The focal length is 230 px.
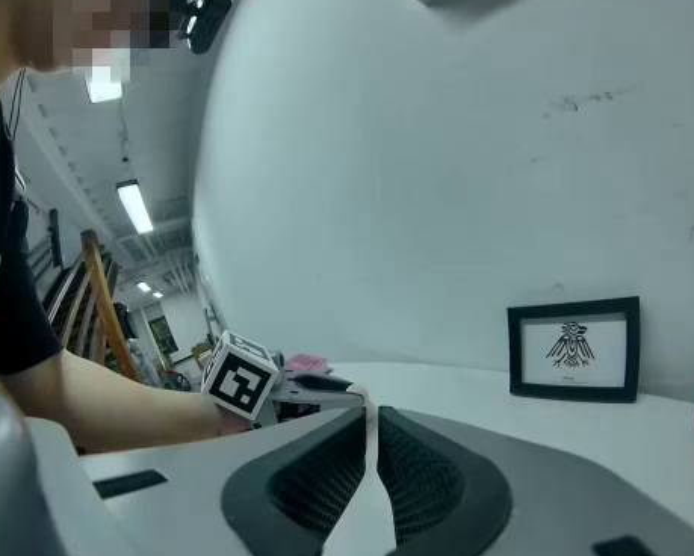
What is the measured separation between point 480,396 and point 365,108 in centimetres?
47.8

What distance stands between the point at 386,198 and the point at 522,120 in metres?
0.223

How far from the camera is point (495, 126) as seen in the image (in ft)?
0.684

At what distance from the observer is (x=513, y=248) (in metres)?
0.234

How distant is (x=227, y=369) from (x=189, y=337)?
4.676 meters

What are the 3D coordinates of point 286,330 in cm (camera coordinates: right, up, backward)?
(-25.6, -21.6, -93.3)

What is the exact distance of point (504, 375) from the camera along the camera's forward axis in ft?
0.873

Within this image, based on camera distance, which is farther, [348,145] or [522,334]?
[348,145]

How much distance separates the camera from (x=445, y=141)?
261mm

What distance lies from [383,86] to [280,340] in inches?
40.50

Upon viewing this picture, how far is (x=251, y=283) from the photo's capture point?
1.146 metres

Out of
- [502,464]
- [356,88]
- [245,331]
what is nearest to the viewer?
[502,464]

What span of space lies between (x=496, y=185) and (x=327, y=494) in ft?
1.034

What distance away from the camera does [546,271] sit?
0.207 metres

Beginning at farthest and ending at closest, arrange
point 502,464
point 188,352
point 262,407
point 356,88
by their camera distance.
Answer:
point 188,352 > point 356,88 > point 262,407 > point 502,464

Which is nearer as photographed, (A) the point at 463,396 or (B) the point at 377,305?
(A) the point at 463,396

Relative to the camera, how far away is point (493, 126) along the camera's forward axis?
21.0 centimetres

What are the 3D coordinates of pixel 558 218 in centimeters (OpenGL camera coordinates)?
(22.5, 7.0, -18.5)

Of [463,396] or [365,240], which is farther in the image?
[365,240]

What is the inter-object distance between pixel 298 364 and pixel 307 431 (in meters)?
0.491

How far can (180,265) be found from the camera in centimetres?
374.3

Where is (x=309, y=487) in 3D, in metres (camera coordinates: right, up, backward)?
(-0.015, -0.073, -0.062)

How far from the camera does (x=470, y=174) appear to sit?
250 millimetres
